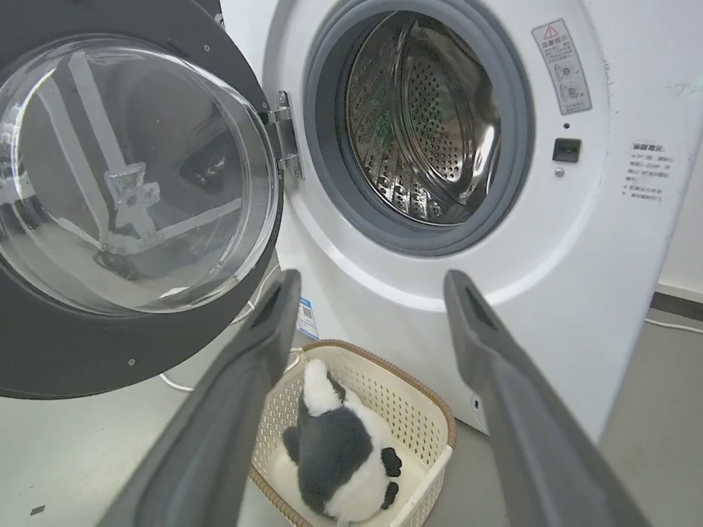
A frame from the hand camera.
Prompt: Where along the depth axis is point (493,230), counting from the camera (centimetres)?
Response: Around 42.8 cm

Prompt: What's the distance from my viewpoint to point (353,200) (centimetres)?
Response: Around 58.6 cm

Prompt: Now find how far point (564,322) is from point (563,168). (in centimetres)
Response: Around 17.0 cm

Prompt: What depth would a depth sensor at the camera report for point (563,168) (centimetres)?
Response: Around 34.1 cm

